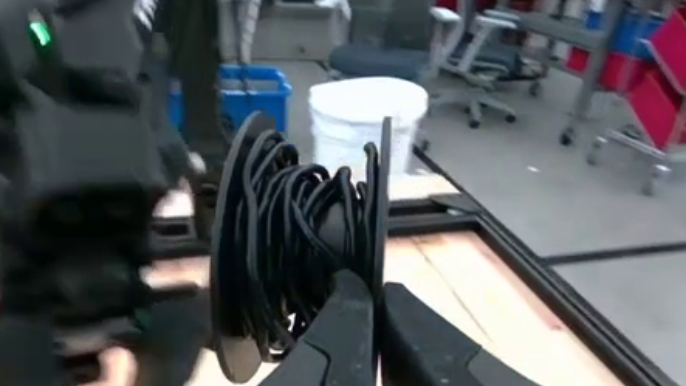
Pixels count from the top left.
<question>How much farther off is point column 291, row 56 than point column 677, row 168? Use a full sentence.</question>
<answer>Point column 291, row 56 is farther from the camera than point column 677, row 168 by 183 cm.</answer>
<question>How much distance lies between point column 649, row 165 and point column 677, row 168, point to point? Use a full sentence.</question>
<answer>A string stretched from point column 649, row 165 to point column 677, row 168 would measure 18 cm.</answer>
<question>From the camera, how far is point column 488, row 5? Use a full sentence.</question>
<answer>Measured from the camera, point column 488, row 5 is 393 cm away.</answer>
